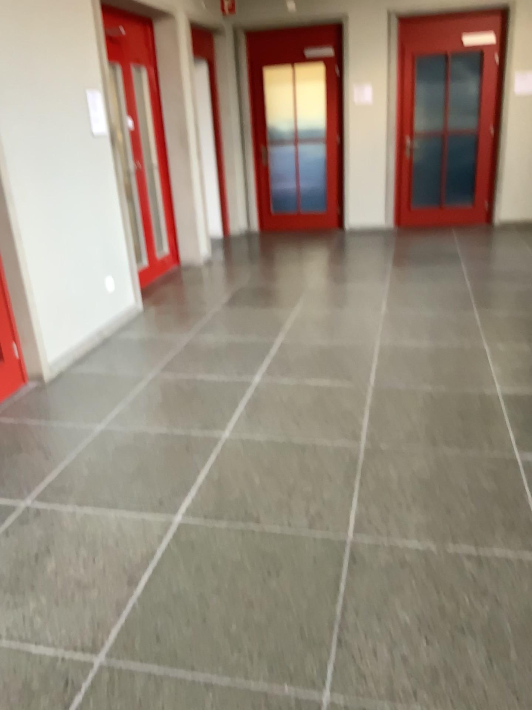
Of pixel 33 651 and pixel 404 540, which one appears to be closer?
pixel 33 651

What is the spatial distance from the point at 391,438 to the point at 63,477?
1.56 metres

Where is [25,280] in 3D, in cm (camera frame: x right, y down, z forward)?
(-145, -43, 357)

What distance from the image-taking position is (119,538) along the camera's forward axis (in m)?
2.33

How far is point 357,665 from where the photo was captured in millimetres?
1749

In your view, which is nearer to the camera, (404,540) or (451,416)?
(404,540)

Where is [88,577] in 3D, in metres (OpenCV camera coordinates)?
(-0.64, 0.80, 2.14)

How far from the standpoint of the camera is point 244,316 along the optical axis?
4785mm

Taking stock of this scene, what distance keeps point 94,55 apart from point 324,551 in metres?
3.76

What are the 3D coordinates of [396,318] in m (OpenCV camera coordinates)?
(0.98, -0.26, 4.53)

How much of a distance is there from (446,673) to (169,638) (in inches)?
32.9

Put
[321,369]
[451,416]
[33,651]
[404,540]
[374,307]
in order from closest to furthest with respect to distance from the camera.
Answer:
1. [33,651]
2. [404,540]
3. [451,416]
4. [321,369]
5. [374,307]

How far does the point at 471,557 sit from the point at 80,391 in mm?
2472

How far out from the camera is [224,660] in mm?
1782

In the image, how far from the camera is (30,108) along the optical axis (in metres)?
3.53

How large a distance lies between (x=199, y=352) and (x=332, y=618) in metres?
2.49

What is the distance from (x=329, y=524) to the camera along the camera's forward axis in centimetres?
235

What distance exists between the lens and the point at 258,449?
2.90 meters

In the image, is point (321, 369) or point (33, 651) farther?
point (321, 369)

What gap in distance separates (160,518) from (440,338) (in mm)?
2480

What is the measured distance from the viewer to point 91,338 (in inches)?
172

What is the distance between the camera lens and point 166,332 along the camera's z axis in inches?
180

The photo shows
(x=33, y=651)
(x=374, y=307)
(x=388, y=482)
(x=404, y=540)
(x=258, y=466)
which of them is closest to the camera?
(x=33, y=651)
